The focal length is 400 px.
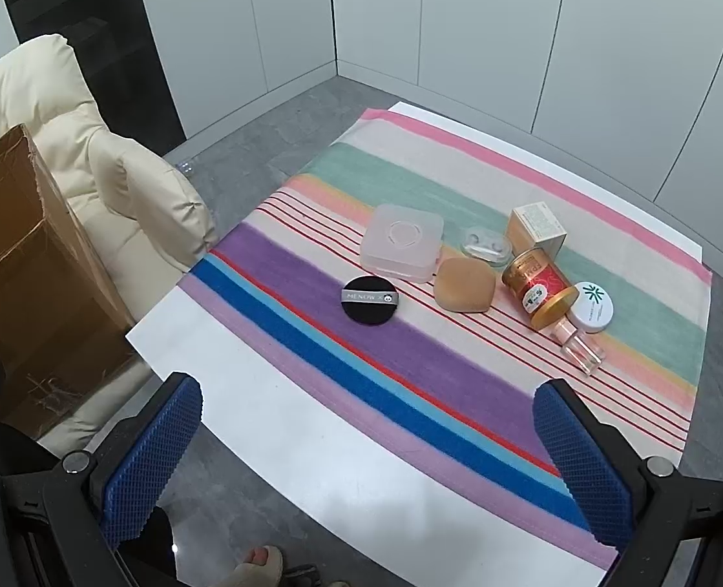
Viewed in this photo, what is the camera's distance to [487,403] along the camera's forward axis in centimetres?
33.6

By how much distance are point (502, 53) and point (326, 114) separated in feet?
2.214

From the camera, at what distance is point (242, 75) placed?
3.986 ft

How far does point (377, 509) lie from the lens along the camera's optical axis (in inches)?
11.52

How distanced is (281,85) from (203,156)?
0.419m

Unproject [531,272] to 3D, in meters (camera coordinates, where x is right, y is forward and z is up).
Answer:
(0.160, 0.351, 0.018)

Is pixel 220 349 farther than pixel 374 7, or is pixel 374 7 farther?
pixel 374 7

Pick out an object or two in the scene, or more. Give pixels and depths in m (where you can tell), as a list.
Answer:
- striped cloth [428,367]: 0.359 m
- small white pot [592,305]: 0.366 m
- little carton [537,226]: 0.380 m
- small glass bottle [579,347]
- black round puff [369,298]: 0.383 m
- clear square case [401,241]

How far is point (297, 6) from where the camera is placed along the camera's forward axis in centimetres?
117.6

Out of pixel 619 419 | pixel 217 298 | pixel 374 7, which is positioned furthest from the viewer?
pixel 374 7

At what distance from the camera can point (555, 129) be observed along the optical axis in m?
1.072

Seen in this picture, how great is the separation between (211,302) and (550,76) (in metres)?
1.111

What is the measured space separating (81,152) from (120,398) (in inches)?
16.39

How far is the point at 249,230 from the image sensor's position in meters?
0.455

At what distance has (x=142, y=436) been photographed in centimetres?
7.7

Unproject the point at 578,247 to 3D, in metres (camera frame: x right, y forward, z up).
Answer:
(0.261, 0.427, 0.051)

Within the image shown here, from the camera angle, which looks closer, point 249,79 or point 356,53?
point 249,79

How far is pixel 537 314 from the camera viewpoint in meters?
0.344
